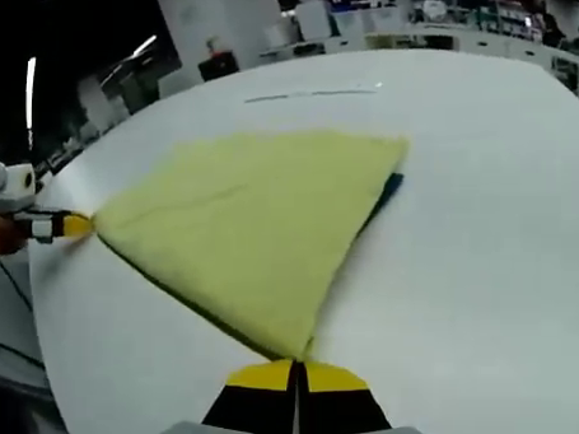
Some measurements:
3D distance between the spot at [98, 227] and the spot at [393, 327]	360 mm
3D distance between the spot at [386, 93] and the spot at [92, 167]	848 mm
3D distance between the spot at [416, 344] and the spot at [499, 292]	52 mm
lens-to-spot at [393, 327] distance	109 mm
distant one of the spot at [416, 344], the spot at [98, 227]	the spot at [98, 227]
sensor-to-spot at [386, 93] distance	376 mm
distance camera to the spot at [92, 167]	693 mm
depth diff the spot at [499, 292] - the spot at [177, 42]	-2673 mm
